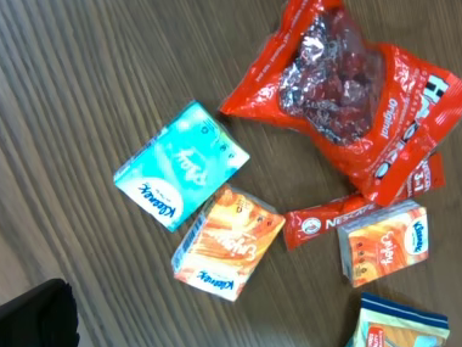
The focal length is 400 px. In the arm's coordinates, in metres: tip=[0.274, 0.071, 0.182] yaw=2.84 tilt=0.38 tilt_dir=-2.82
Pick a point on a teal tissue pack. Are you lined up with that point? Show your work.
Teal tissue pack: pixel (189, 160)
Spot straight below the gripper: (189, 153)
Gap right in the picture: about -0.001 m
Gap up in the picture: about -0.004 m
Picture right, in the arm's axes = (cos(yaw), sin(yaw)) = (cos(2.84), sin(2.84)) = (-0.955, 0.297)
Picture up, in the arm's axes = (-sin(yaw), cos(yaw)) = (-0.297, -0.955)
Move = gap right * picture right + gap up * picture up = -0.001 * (-0.955, 0.297) + (-0.004) * (-0.297, -0.955) = (0.002, 0.004) m
Target = tip + move = (0.274, 0.071) + (0.002, 0.004) = (0.276, 0.075) m
Length of the move = sqrt(0.002^2 + 0.004^2) = 0.004 m
Lined up (within 0.02 m)? 0.004 < 0.02, so yes
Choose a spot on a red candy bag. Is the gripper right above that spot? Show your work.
Red candy bag: pixel (339, 88)
Spot straight below the gripper: (189, 153)
Gap right in the picture: about 0.099 m
Gap up in the picture: about 0.040 m
Picture right, in the arm's axes = (cos(yaw), sin(yaw)) = (cos(2.84), sin(2.84)) = (-0.955, 0.297)
Picture up, in the arm's axes = (-sin(yaw), cos(yaw)) = (-0.297, -0.955)
Move = gap right * picture right + gap up * picture up = 0.099 * (-0.955, 0.297) + 0.040 * (-0.297, -0.955) = (-0.106, -0.009) m
Target = tip + move = (0.274, 0.071) + (-0.106, -0.009) = (0.168, 0.062) m
Length of the move = sqrt((-0.106)^2 + (-0.009)^2) = 0.106 m
Lined up (within 0.02 m)? 0.106 >= 0.02, so no
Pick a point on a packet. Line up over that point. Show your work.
Packet: pixel (235, 229)
Spot straight below the gripper: (189, 153)
Gap right in the picture: about 0.029 m
Gap up in the picture: about -0.057 m
Picture right, in the arm's axes = (cos(yaw), sin(yaw)) = (cos(2.84), sin(2.84)) = (-0.955, 0.297)
Picture up, in the arm's axes = (-sin(yaw), cos(yaw)) = (-0.297, -0.955)
Move = gap right * picture right + gap up * picture up = 0.029 * (-0.955, 0.297) + (-0.057) * (-0.297, -0.955) = (-0.011, 0.063) m
Target = tip + move = (0.274, 0.071) + (-0.011, 0.063) = (0.263, 0.134) m
Length of the move = sqrt((-0.011)^2 + 0.063^2) = 0.064 m
Lined up before moving (within 0.02 m)? 0.064 >= 0.02, so no
